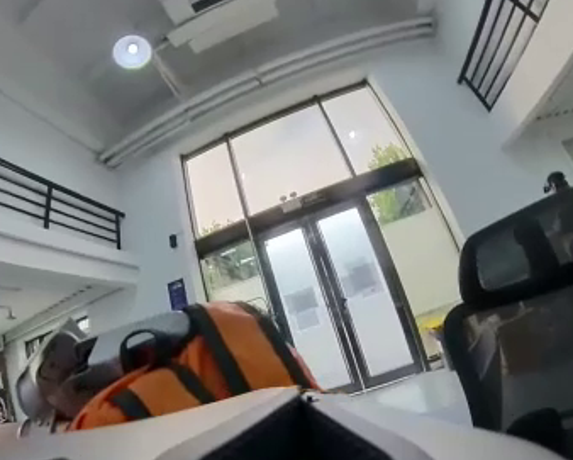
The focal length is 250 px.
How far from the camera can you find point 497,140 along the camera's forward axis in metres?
2.85

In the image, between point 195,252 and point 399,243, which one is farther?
point 195,252

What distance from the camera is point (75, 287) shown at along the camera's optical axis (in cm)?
367.5

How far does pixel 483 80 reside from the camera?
282.9 cm

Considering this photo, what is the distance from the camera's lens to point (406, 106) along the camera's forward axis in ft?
11.32

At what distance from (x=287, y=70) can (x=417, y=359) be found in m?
4.58

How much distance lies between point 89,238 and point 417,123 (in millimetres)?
5100

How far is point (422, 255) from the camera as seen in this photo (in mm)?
3087

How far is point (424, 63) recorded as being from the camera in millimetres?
3573

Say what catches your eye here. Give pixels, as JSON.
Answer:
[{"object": "bag", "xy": [187, 360]}]

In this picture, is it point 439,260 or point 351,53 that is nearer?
point 439,260

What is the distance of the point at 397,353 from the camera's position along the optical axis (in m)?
2.80

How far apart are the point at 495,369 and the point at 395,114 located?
3.87 meters

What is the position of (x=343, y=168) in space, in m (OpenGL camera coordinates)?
(0.831, 0.912, -3.713)

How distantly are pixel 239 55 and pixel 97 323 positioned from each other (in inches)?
216.38

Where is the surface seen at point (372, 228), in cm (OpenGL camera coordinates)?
(115.2, 3.6, -334.5)

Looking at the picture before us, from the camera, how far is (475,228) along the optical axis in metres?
2.71
